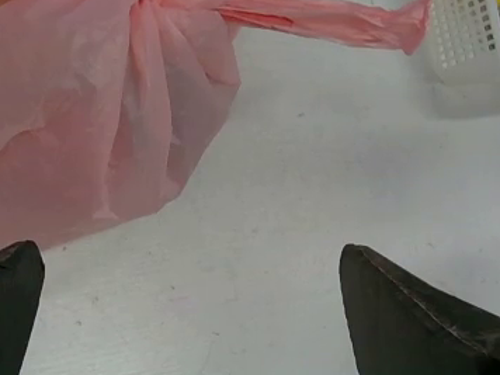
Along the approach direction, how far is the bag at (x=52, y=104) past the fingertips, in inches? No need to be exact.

Approximately 5 in.

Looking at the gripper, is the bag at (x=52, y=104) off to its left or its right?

Left.

